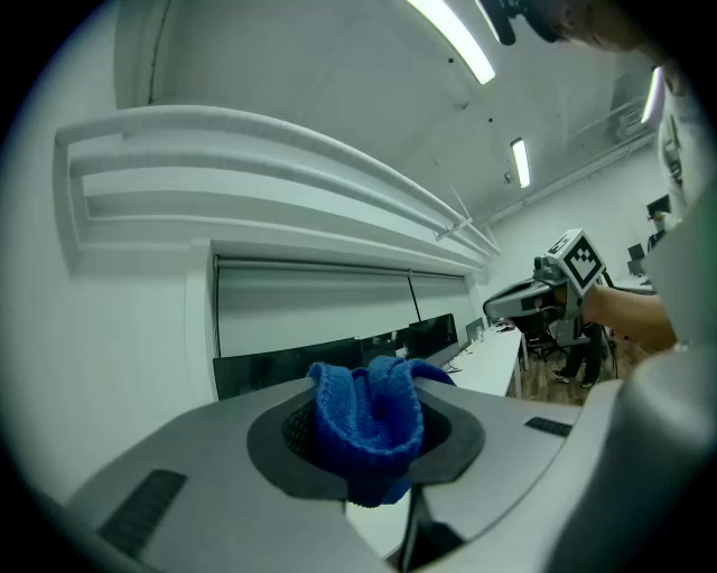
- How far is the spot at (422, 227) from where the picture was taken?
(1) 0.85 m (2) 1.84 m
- (2) 1.84 m
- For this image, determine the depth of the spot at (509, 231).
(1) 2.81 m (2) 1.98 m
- (1) 2.81 m
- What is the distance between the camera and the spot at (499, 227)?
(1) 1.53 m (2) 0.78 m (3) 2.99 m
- (3) 2.99 m
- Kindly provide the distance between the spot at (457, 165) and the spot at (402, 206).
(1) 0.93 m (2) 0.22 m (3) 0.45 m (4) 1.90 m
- (4) 1.90 m
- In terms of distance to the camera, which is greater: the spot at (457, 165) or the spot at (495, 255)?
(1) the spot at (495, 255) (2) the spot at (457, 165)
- (1) the spot at (495, 255)
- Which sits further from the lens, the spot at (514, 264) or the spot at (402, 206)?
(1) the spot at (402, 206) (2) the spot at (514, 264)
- (2) the spot at (514, 264)
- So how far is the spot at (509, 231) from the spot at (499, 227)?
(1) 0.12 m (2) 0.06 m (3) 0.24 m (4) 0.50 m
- (3) 0.24 m
